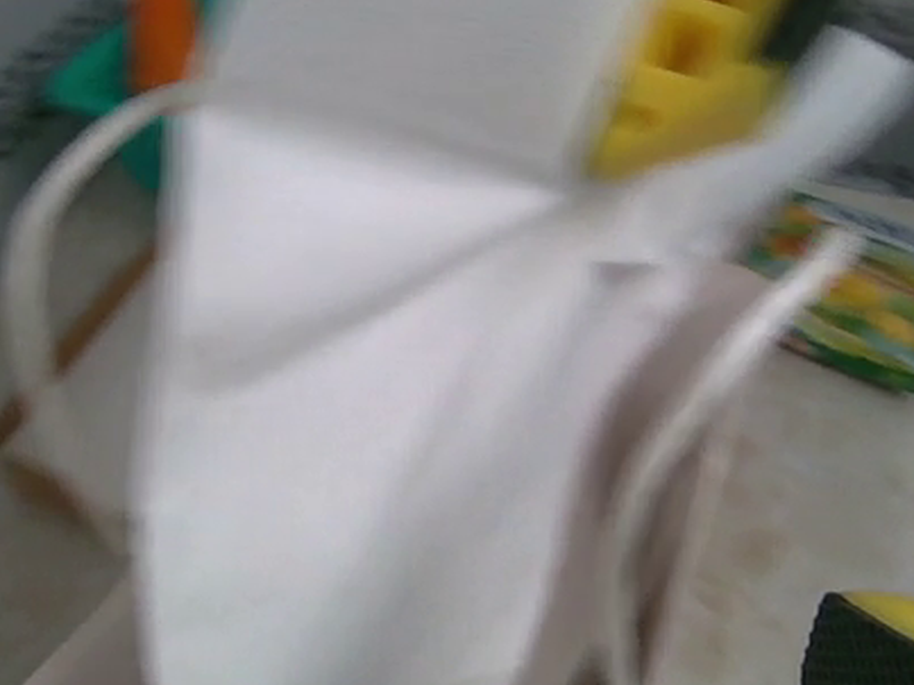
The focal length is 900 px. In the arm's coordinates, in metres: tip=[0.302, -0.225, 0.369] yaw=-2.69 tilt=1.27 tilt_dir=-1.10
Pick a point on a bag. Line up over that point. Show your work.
Bag: at (377, 502)
Spot straight below the gripper: below the image
Gap right in the image ≈ -0.001 m
Gap up in the image ≈ 0.045 m
Image right, in the arm's axes = (cos(yaw), sin(yaw)) = (cos(-2.69), sin(-2.69)) = (-0.900, -0.436)
Image up, in the arm's axes = (-sin(yaw), cos(yaw)) = (0.436, -0.900)
Move = gap right · image right + gap up · image up = -0.001 · (-0.900, -0.436) + 0.045 · (0.436, -0.900) = (0.021, -0.040) m
New position = tip + move = (0.302, -0.225) + (0.021, -0.040) = (0.323, -0.265) m
Length of the move = √(0.021² + (-0.040)²) = 0.045 m
Lined up already (within 0.02 m)? 0.045 ≥ 0.02, so no
